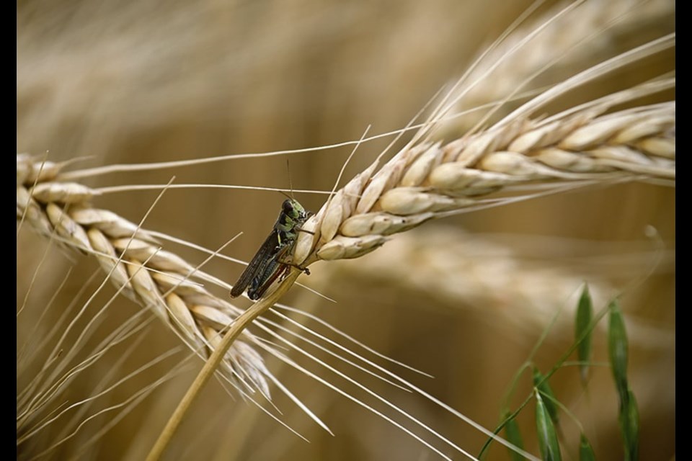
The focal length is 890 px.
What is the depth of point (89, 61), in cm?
25.4
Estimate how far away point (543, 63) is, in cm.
23.1
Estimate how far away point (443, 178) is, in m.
0.173
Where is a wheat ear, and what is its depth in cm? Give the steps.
Location: (490, 173)
Edges: (300, 234), (675, 122)
Span in pixels = √((675 - 300)² + (234 - 122)²) = 391 px
True span ≈ 7.6 cm
Depth = focal length × true span / span in pixels = 890 × 7.6 / 391 = 17.3 cm
